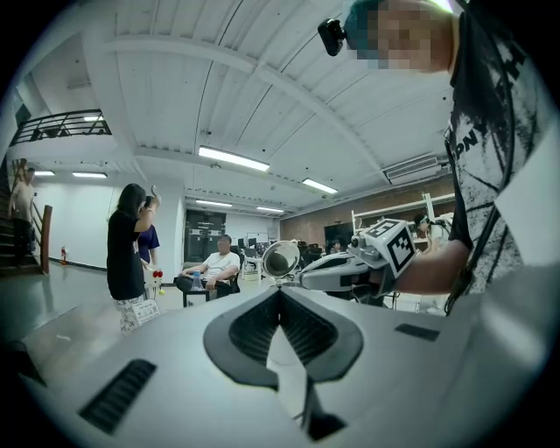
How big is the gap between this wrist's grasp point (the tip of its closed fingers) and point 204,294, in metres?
0.557

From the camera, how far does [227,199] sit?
4366 mm

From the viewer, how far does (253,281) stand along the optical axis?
12.043 feet

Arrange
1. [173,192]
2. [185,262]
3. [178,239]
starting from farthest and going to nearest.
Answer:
1. [185,262]
2. [178,239]
3. [173,192]

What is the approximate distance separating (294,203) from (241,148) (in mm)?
3016

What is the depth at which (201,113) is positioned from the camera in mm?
1389

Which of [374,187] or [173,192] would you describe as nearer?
[173,192]

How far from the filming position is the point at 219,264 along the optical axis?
1536 mm

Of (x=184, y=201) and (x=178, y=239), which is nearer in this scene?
(x=178, y=239)

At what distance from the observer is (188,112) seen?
1.318 meters

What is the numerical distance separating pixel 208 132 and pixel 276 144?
120.2 cm

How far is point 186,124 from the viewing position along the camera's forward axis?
1516 mm

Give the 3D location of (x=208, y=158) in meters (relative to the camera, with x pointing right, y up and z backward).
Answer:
(-1.443, 1.309, -2.386)

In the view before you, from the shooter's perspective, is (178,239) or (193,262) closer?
(178,239)

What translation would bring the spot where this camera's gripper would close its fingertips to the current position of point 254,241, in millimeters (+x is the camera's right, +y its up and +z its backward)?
(-680, -468, -3445)

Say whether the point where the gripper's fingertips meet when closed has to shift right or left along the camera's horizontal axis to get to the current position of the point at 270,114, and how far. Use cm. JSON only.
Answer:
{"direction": "left", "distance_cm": 12.0}

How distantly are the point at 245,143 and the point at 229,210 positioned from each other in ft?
8.793

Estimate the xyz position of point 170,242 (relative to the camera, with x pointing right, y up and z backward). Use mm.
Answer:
(-2751, -527, -2777)

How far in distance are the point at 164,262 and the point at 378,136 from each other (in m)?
5.364

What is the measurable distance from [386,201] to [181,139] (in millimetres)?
5164

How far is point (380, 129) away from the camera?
64.25 inches

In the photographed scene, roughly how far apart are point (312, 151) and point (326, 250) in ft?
7.725

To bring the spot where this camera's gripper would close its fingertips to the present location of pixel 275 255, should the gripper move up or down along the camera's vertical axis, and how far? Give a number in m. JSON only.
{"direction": "down", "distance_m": 0.054}

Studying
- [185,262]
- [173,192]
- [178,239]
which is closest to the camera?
[173,192]

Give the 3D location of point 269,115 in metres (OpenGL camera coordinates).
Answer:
(-0.139, 1.537, -1.602)

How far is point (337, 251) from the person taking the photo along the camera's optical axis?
3.078 meters

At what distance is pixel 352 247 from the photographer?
0.770 ft
